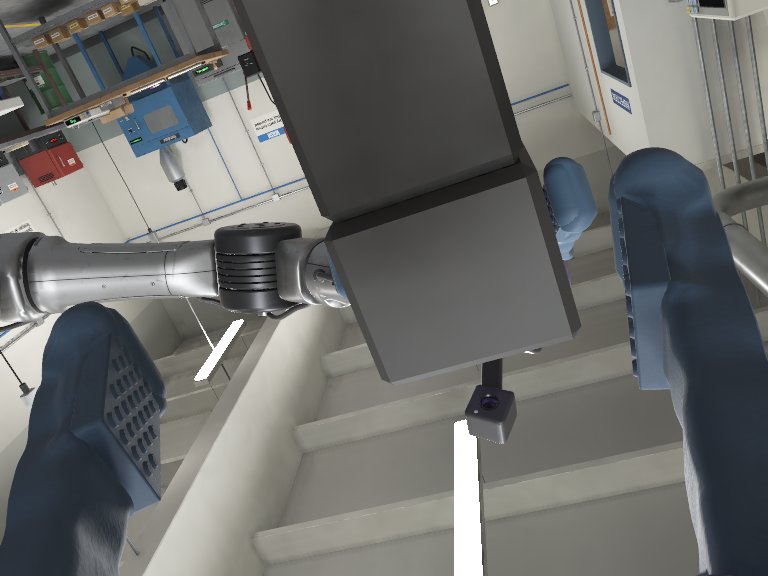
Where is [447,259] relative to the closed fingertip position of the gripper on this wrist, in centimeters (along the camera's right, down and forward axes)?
(2.4, -0.8, 7.4)

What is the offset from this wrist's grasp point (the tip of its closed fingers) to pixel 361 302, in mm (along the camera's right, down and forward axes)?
(-4, 6, 84)

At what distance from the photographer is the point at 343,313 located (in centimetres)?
762.7

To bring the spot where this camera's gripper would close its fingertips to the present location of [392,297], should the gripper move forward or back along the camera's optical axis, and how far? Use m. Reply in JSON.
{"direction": "forward", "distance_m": 0.082}

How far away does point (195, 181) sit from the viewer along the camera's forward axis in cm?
828.6

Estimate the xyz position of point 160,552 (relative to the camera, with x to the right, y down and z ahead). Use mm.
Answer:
(-1218, 1442, 3454)

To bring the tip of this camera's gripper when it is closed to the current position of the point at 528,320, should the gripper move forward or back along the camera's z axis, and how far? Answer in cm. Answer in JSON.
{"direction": "forward", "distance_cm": 8.0}

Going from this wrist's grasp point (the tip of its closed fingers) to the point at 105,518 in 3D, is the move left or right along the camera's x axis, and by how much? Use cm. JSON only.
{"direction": "left", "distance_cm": 4.1}

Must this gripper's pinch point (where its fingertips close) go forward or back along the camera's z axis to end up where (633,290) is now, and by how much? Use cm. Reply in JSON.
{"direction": "back", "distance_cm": 4.2}

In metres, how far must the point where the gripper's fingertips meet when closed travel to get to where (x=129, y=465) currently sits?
0.058

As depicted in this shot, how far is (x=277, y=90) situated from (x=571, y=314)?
0.121 m

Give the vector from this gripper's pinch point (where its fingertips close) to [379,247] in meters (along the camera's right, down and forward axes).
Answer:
(0.002, -0.013, 0.076)

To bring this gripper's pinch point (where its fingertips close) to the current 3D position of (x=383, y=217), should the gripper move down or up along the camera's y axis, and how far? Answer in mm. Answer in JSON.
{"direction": "up", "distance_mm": 22}

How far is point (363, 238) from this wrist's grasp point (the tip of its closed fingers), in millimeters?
77

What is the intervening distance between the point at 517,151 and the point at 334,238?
6.5 centimetres

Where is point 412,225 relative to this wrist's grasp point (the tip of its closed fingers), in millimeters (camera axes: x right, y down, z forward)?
(13, -19, 71)

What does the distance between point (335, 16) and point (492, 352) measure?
12.0 centimetres

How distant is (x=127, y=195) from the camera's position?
8.466 m

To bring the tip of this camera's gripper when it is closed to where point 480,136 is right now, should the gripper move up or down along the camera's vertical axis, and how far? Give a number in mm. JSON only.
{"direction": "up", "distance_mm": 46}

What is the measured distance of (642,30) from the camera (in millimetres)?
4056
